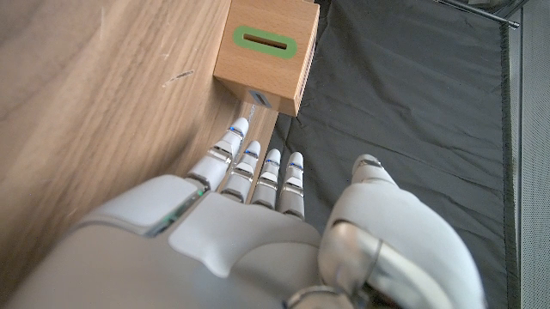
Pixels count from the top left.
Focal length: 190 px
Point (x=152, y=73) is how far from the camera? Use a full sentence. Along the camera's viewing axis, point (x=152, y=73) is 0.129 m out.
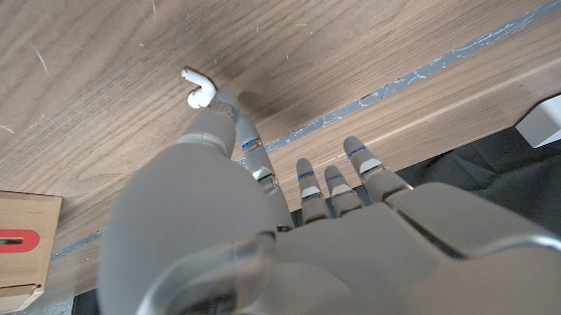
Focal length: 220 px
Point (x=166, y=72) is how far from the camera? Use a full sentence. Along the camera's viewing axis, point (x=166, y=72) is 0.152 m out.
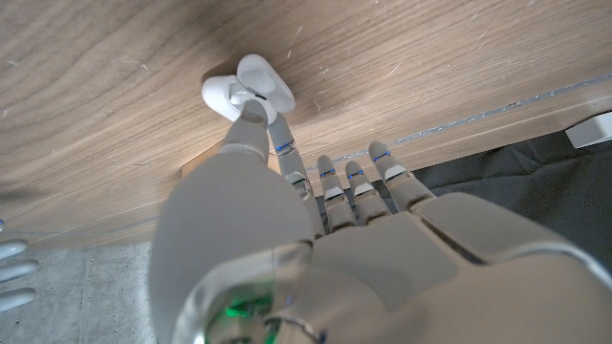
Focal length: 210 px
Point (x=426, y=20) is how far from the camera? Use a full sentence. Along the camera's viewing axis, point (x=426, y=20) is 0.144 m out.
